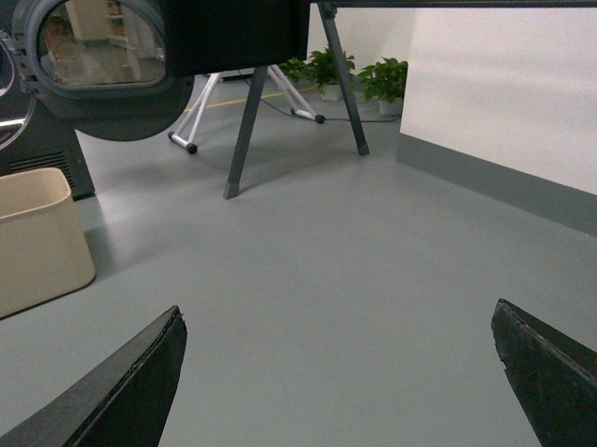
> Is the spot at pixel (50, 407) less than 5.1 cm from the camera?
nope
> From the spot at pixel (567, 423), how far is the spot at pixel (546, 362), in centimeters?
1.2 cm
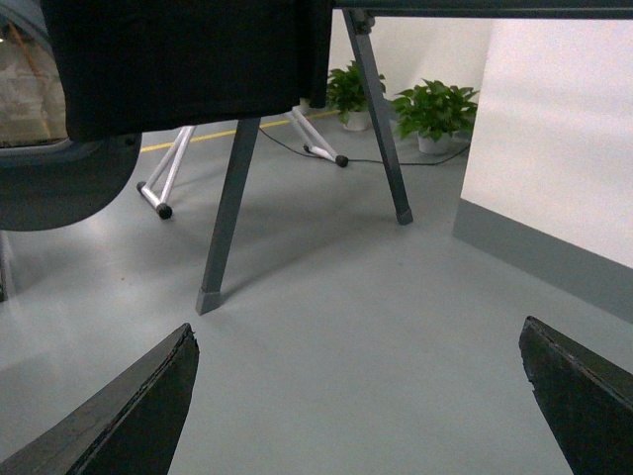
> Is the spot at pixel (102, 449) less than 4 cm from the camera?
nope
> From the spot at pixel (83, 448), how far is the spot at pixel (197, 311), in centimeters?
89.0 cm
